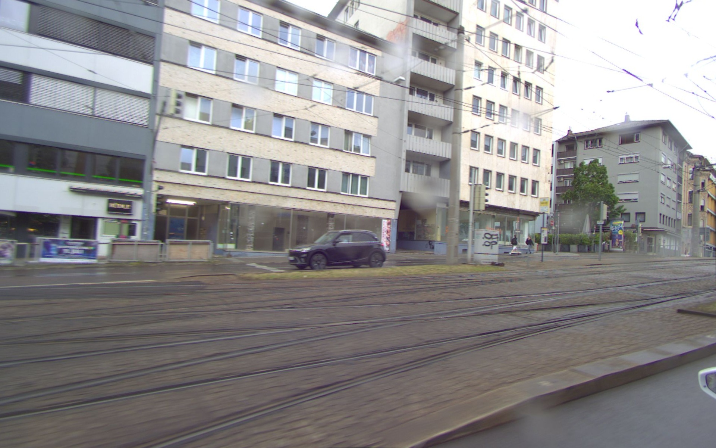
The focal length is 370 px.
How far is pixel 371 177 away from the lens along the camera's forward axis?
25.6 meters

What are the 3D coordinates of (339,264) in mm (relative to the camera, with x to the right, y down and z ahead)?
(-768, 1323, 13232)

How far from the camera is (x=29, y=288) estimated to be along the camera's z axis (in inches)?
323

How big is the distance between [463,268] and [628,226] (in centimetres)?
5057

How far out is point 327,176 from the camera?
23.9 metres

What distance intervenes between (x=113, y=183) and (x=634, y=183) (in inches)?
2379

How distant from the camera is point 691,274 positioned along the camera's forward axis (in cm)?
1215

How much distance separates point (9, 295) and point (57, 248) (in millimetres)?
9294

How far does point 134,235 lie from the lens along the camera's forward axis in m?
16.1

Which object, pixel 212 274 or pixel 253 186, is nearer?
pixel 212 274

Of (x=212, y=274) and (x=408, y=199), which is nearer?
(x=212, y=274)

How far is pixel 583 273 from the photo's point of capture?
12454 mm

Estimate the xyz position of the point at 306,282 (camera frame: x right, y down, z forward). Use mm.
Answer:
(-1395, 1384, 9450)

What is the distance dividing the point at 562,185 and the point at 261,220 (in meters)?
49.7

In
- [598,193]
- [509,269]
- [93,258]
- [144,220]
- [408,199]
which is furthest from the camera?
[598,193]

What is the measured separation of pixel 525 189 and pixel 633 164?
3048cm

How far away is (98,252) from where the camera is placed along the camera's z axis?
1787cm

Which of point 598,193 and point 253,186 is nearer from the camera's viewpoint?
point 253,186

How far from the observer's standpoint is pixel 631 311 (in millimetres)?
6382

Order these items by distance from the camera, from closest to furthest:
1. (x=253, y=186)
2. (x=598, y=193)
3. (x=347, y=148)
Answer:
1. (x=253, y=186)
2. (x=347, y=148)
3. (x=598, y=193)

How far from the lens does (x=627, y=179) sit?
2040 inches

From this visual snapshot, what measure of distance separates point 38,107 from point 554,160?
6354 cm

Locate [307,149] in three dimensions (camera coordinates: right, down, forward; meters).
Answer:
(-3.34, -4.68, 23.16)
